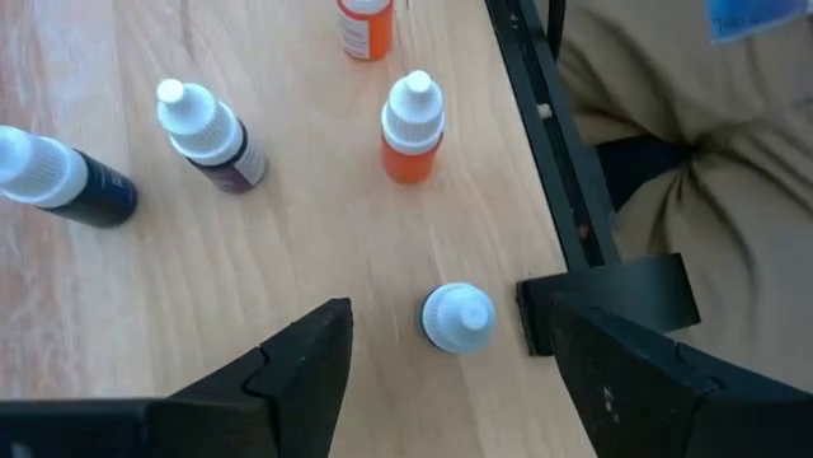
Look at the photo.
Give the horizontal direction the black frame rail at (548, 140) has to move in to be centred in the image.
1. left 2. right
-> 1. left
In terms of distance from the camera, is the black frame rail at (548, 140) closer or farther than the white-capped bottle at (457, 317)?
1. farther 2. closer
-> 1. farther
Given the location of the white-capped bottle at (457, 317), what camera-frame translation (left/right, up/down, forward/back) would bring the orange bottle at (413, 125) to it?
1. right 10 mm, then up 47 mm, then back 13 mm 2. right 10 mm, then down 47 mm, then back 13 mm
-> 2. right 10 mm, then down 47 mm, then back 13 mm
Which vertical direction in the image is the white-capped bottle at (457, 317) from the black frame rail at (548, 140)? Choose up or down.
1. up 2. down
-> 2. down
